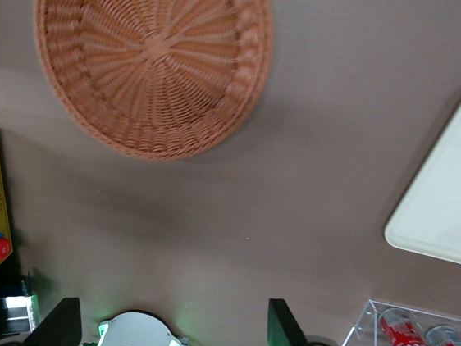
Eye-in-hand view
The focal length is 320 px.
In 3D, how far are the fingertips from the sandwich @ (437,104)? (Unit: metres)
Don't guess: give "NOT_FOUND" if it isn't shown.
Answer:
NOT_FOUND
